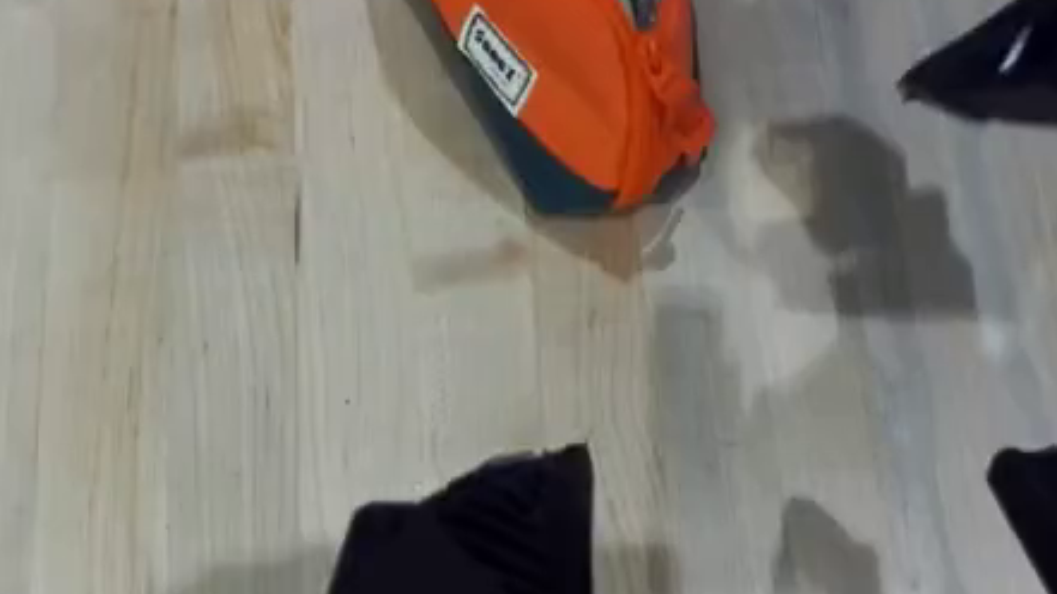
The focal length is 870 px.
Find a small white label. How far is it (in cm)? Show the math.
Location: (511, 75)
Endpoints: (465, 25), (527, 95)
Apparent size = √((527 - 465)² + (95 - 25)²) = 94 px
Physical size ≈ 3.7 cm
Depth = focal length · physical size / apparent size = 870 · 3.7 / 94 = 34.2 cm
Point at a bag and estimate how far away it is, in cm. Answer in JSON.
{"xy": [574, 32], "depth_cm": 29.7}
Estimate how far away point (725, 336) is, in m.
0.355
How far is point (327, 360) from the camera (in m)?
0.334
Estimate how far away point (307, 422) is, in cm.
32.8
